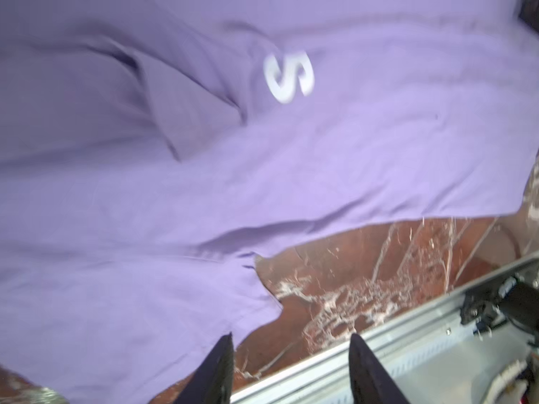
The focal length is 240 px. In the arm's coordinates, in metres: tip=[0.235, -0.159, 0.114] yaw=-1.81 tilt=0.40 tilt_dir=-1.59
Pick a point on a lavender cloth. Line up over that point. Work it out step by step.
Lavender cloth: pixel (107, 239)
Where the gripper would land: (234, 231)
Offset right in the image: about -0.080 m
Offset up in the image: about 0.011 m, ignoring height (the point only appears below the landing spot because of the viewpoint)
Image right, in the arm's axes = (cos(yaw), sin(yaw)) = (cos(-1.81), sin(-1.81)) = (-0.237, -0.972)
Image up, in the arm's axes = (-sin(yaw), cos(yaw)) = (0.972, -0.237)
Move = offset right * image right + offset up * image up = -0.080 * (-0.237, -0.972) + 0.011 * (0.972, -0.237) = (0.030, 0.075) m
New position = tip + move = (0.235, -0.159) + (0.030, 0.075) = (0.265, -0.084) m
Length of the move = sqrt(0.030^2 + 0.075^2) = 0.081 m
Lined up already (within 0.02 m)? 0.081 >= 0.02, so no
